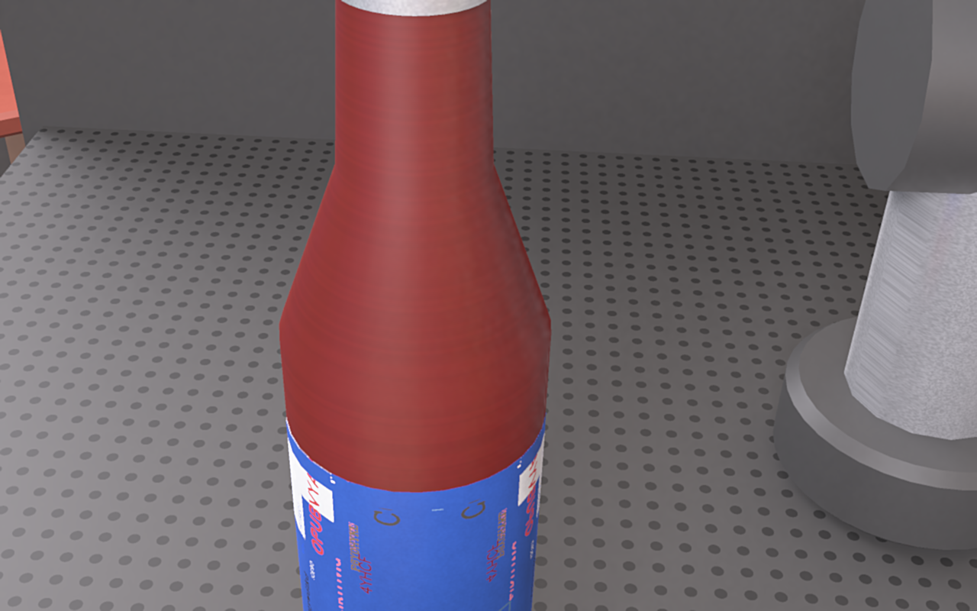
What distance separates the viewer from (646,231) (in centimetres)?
56.4

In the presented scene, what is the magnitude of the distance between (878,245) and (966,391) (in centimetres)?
5.4

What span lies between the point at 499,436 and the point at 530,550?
4.9 cm

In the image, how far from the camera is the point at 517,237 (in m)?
0.246

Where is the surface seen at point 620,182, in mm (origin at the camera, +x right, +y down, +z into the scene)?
(68, -63, 603)

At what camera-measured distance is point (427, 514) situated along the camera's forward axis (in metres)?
0.253

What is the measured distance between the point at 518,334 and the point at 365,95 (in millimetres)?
60

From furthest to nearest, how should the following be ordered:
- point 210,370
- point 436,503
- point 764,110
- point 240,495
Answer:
point 764,110 → point 210,370 → point 240,495 → point 436,503

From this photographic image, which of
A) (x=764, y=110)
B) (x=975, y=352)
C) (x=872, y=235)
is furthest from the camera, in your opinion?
(x=764, y=110)

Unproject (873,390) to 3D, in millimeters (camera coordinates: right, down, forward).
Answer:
(130, 29, 398)

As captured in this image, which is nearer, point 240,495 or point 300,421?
point 300,421

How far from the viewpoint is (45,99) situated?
0.628 m

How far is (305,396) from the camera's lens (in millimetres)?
247

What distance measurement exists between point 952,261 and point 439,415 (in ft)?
0.641

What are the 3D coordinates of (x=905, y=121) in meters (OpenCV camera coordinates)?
(0.117, -0.051, 0.330)

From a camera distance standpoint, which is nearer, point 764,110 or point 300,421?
point 300,421

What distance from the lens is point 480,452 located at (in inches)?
9.75

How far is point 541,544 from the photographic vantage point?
394 millimetres

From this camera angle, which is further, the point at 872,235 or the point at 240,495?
the point at 872,235

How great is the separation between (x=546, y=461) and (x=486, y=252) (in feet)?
0.678

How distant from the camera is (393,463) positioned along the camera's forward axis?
244mm

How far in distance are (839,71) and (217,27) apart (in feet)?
1.040

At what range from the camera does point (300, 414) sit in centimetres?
25.2
